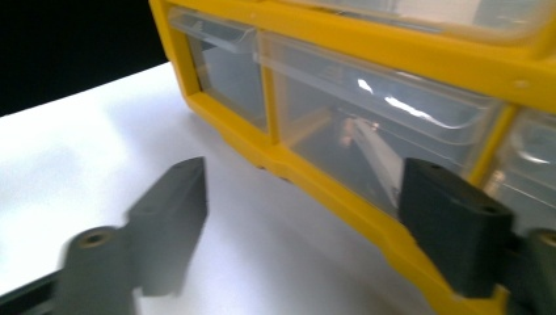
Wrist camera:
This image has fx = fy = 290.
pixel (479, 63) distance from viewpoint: 8cm.
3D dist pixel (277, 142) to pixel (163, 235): 15cm.
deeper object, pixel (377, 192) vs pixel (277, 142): Pixel (277, 142).
